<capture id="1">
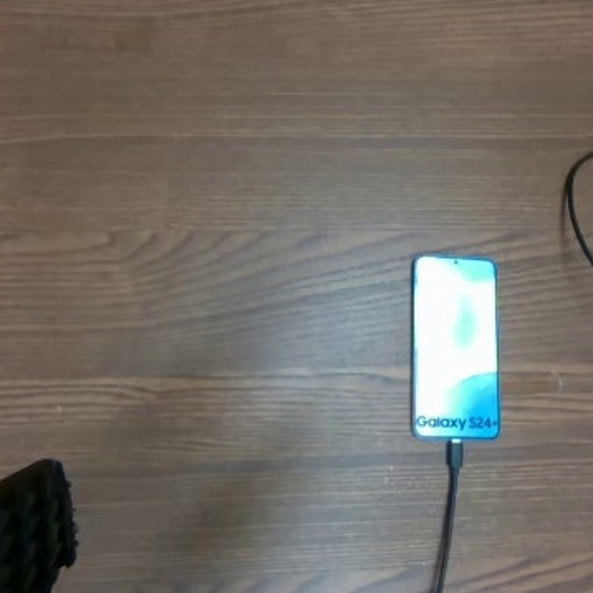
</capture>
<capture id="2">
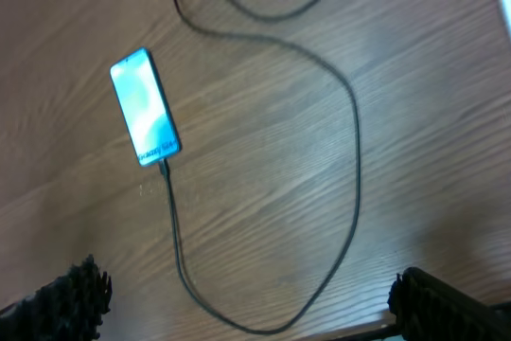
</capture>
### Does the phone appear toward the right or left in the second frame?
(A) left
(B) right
A

